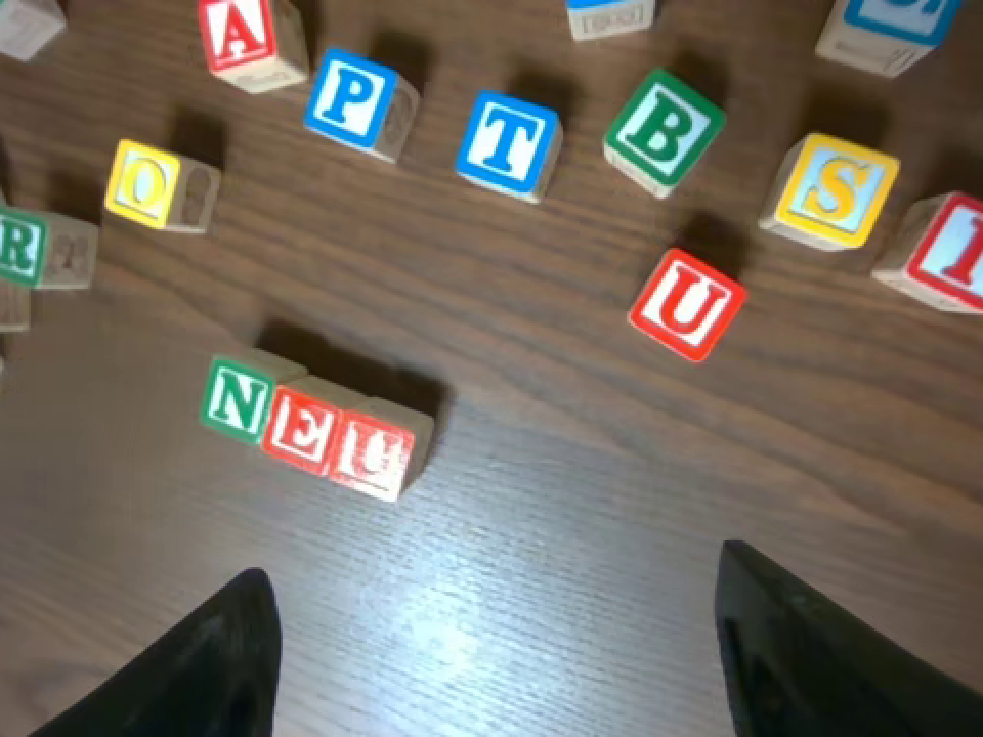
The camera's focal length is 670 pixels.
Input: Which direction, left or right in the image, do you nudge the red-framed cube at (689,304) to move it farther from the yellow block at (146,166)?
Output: Right
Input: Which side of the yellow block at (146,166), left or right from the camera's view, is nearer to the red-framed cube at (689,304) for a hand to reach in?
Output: Right
